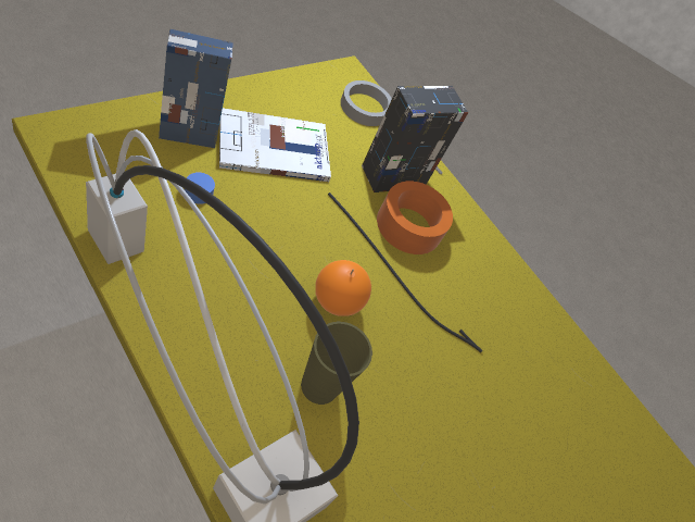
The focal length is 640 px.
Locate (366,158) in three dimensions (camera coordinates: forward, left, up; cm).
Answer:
(108.1, -3.2, 17.4)

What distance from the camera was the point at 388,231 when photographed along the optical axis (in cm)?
100.9

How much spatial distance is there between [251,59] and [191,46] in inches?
69.78

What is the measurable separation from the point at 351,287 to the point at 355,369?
119 millimetres

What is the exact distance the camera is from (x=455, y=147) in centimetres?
262.9

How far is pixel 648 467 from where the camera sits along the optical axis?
922 mm

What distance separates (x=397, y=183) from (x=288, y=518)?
0.58 metres

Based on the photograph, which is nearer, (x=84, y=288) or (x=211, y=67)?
(x=211, y=67)

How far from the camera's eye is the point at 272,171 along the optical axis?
1022mm

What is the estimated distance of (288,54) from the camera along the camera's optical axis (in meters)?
2.65

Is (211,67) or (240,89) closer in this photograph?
(211,67)

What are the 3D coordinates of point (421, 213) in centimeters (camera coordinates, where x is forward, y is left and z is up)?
(107.4, -12.5, 7.9)

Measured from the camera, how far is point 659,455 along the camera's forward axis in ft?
3.08

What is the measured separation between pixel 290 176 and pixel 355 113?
0.20 m

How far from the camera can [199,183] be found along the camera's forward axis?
0.95 m

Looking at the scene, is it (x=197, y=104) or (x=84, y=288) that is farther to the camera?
(x=84, y=288)

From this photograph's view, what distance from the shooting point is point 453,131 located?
100.4 centimetres
